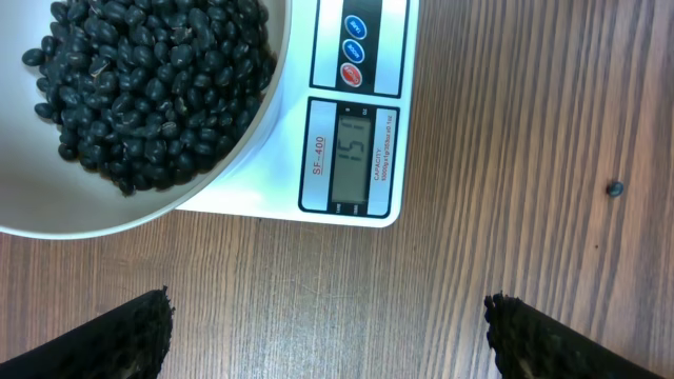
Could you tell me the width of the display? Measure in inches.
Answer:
0.8 inches
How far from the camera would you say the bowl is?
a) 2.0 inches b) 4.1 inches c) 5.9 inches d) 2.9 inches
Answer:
c
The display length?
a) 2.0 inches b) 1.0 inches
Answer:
a
